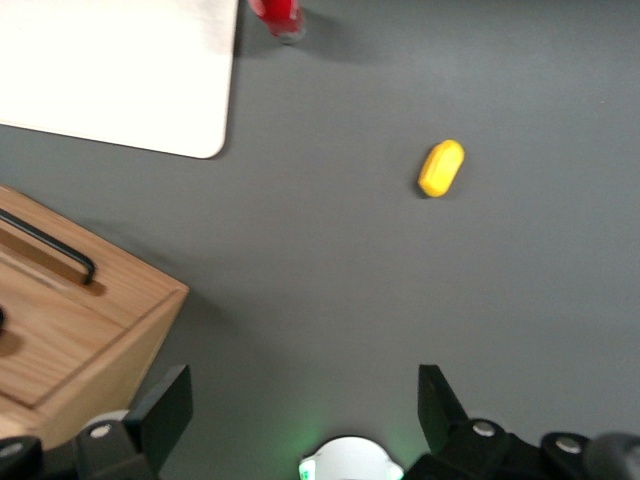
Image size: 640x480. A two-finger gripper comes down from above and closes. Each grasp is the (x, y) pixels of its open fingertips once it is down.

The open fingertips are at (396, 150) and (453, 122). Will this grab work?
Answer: No

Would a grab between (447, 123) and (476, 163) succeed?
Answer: No

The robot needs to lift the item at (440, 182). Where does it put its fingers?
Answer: [[409, 179], [466, 151]]

